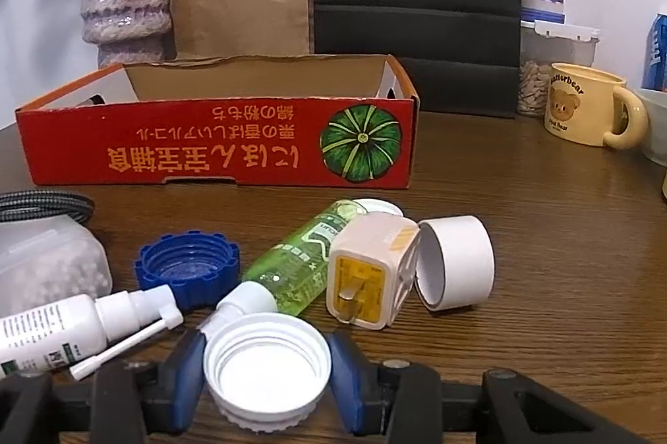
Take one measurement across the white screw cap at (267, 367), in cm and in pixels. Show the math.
Real size ≈ 3.4 cm
Endpoints: (267, 311), (267, 433)
Apparent size = 433 - 311 = 122 px
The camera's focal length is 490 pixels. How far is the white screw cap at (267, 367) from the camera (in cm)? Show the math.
Depth = focal length × real size / apparent size = 490 × 3.4 / 122 = 13.7 cm
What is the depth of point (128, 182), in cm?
39.7
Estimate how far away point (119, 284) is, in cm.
27.1
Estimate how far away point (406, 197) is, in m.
0.353
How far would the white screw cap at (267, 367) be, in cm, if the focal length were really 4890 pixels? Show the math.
Depth = focal length × real size / apparent size = 4890 × 3.4 / 122 = 136.3 cm
